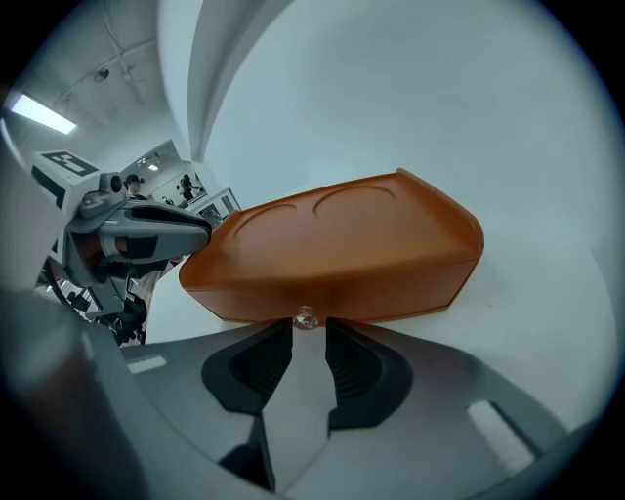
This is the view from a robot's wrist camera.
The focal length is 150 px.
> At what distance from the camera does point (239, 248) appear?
~136 millimeters.
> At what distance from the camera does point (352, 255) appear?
~87 millimeters.
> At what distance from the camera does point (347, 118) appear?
~300 millimeters.
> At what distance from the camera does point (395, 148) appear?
~274 millimeters.
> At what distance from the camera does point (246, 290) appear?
~107 millimeters.
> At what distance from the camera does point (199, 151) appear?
~1894 millimeters.
